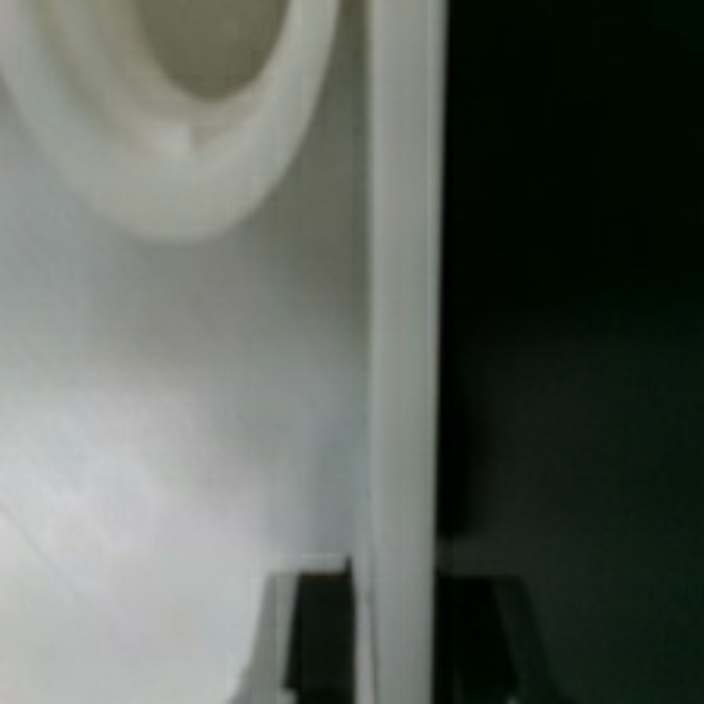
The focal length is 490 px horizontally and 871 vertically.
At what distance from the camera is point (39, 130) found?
2.90 inches

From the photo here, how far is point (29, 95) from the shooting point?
0.07 metres

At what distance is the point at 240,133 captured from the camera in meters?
0.08

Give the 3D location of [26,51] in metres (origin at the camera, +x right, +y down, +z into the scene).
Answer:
(-0.047, -0.024, 0.071)

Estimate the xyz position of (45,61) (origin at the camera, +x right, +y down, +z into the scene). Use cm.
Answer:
(-4.5, -2.3, 7.2)

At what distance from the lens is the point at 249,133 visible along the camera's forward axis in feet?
0.25

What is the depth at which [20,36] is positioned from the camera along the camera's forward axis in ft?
0.23

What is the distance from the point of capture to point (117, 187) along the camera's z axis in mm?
78

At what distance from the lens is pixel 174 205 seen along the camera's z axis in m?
0.08

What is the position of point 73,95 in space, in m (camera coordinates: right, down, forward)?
(-0.042, -0.021, 0.074)

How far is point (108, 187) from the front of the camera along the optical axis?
0.253 ft

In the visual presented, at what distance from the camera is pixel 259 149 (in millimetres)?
78
